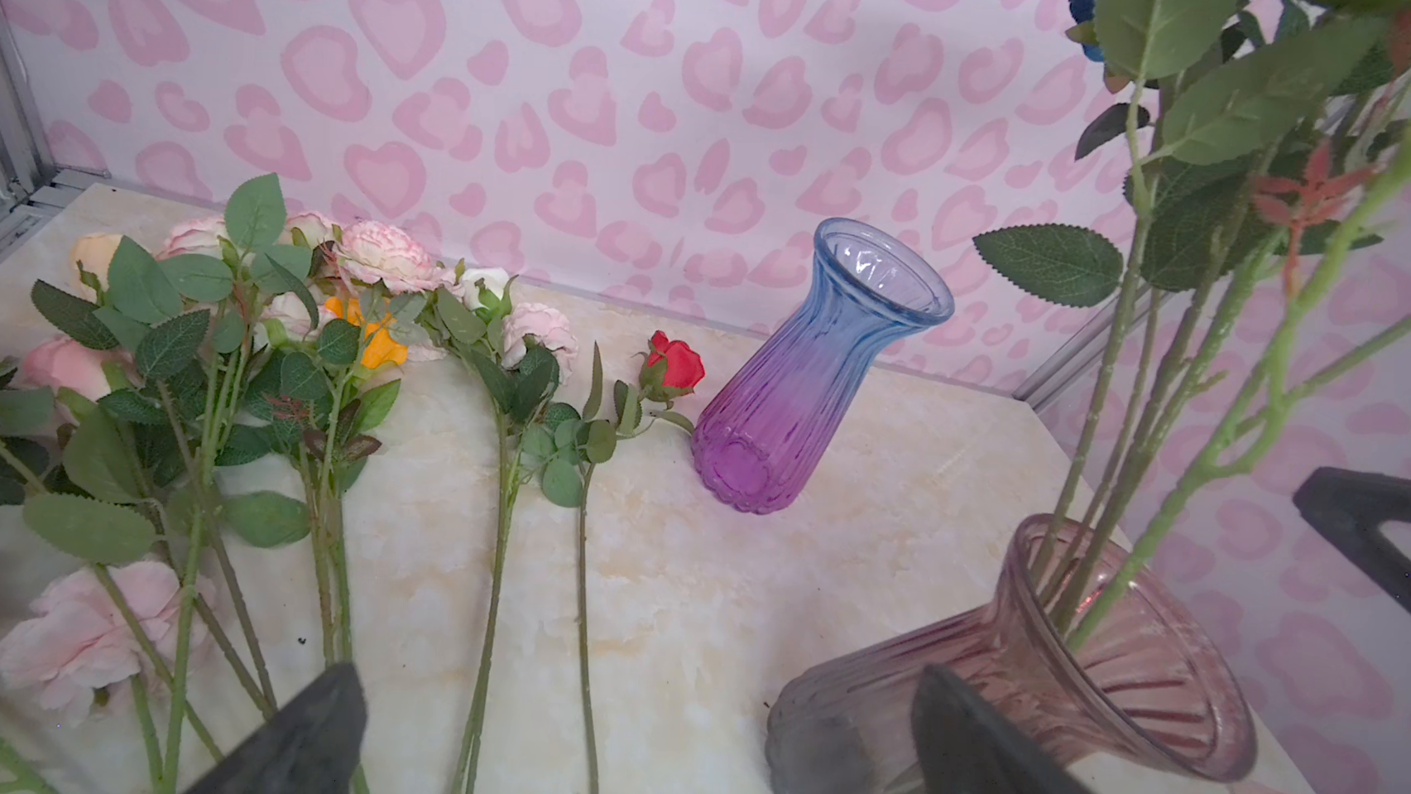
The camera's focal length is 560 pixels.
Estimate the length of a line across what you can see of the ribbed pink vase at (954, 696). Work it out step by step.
Actual size ≈ 22.2 cm
Endpoints: (766, 747), (1202, 630)
Size in pixels = √((1202 − 766)² + (747 − 630)²) = 451 px
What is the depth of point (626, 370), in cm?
55.4
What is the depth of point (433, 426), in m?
0.433
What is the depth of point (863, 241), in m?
0.398
